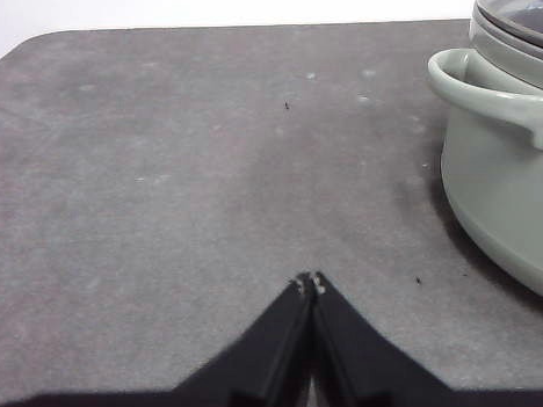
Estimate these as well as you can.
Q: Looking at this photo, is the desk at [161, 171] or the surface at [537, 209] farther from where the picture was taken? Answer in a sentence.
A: My answer is the desk at [161, 171].
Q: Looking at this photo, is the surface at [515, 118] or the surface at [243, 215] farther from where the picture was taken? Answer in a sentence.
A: My answer is the surface at [243, 215].
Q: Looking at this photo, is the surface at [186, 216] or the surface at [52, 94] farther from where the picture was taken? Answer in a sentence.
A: My answer is the surface at [52, 94].
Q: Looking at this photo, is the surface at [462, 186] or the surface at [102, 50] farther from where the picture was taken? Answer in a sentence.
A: My answer is the surface at [102, 50].
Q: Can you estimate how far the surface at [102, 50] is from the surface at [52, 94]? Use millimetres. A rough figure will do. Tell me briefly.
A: ~142 millimeters
